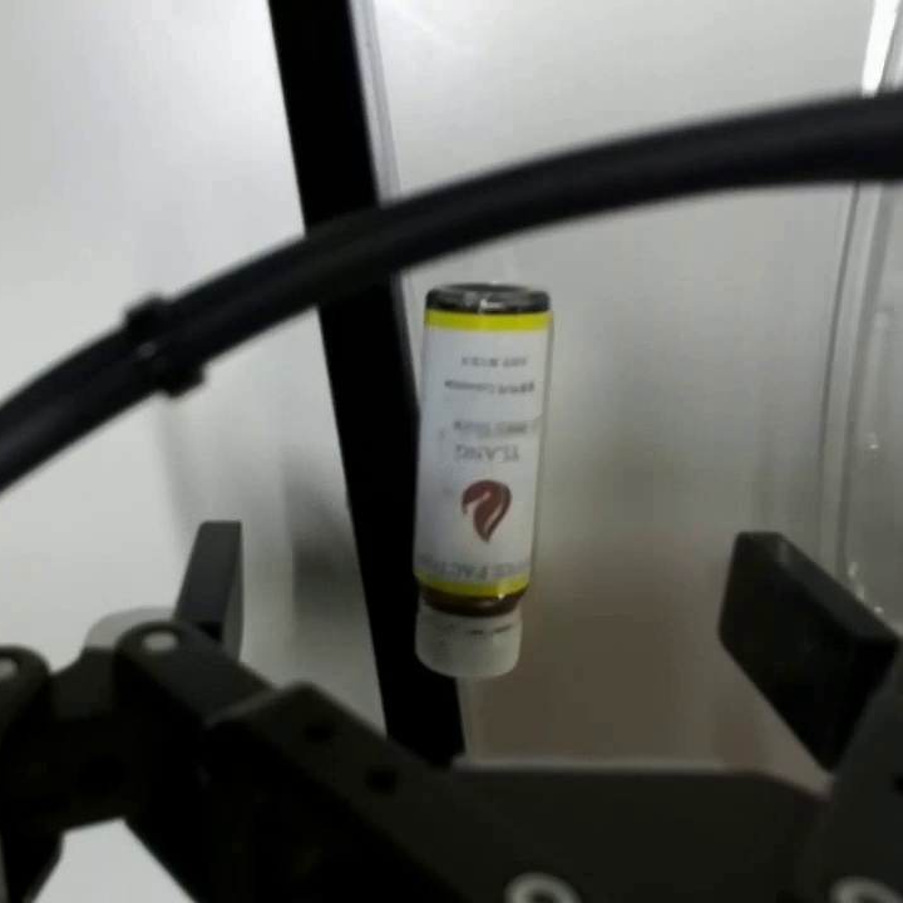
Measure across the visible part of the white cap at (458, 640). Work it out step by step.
Actual span ~ 2.2 cm
Edge pixels: (415, 638), (520, 645)
Apparent span = sqrt((520 - 415)**2 + (645 - 638)**2) = 105 px
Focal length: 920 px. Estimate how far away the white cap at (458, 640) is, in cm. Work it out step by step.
Depth = focal length * actual span / apparent span = 920 * 2.2 / 105 = 19.3 cm
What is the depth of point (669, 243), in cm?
18.0
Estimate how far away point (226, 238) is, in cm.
19.3
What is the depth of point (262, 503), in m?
0.21
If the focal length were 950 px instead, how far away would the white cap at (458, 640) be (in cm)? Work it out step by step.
Depth = focal length * actual span / apparent span = 950 * 2.2 / 105 = 19.9 cm
